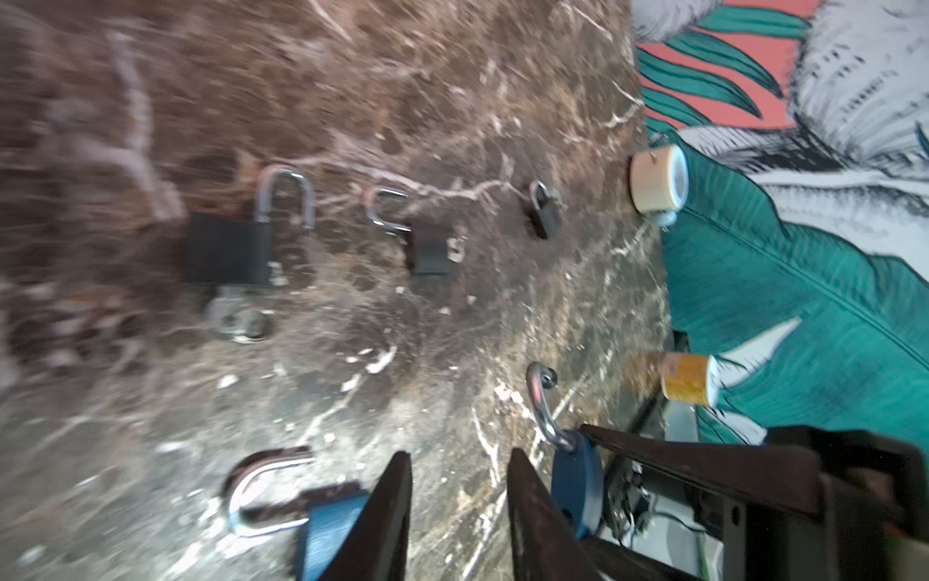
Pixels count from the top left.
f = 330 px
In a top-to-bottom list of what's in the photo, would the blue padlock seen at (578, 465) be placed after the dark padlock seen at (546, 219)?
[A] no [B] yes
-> B
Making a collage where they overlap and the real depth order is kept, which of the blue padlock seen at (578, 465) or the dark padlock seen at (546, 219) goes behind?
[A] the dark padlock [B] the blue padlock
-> A
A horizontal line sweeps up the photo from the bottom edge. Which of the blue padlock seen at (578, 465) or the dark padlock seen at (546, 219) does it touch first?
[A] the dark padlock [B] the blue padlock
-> B
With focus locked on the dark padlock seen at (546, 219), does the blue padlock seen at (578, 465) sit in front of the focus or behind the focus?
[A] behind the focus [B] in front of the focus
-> B
